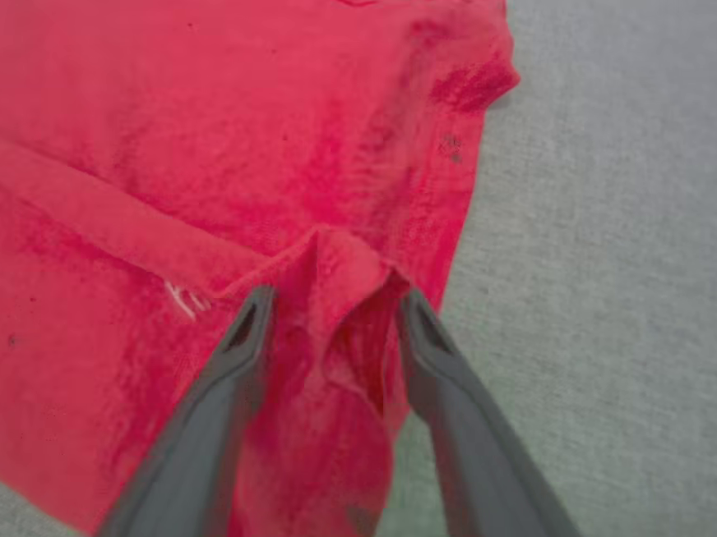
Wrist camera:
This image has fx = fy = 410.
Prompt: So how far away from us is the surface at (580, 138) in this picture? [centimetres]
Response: 16.9 cm.

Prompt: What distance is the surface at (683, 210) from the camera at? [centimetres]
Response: 16.2 cm.

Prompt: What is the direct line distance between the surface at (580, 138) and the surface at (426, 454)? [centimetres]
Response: 13.7 cm.

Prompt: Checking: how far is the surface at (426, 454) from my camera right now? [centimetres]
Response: 11.8 cm.

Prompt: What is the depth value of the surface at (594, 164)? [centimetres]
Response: 16.4 cm.

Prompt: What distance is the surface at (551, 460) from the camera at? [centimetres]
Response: 12.3 cm.

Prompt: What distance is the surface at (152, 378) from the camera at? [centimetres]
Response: 11.1 cm.

